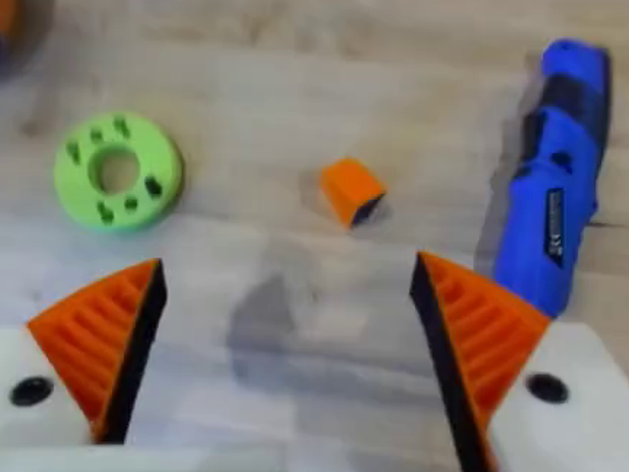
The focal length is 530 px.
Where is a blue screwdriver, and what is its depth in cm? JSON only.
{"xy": [552, 195], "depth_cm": 33.7}
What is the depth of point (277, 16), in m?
0.41
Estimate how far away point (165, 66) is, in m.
0.41
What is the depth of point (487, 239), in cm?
37.7
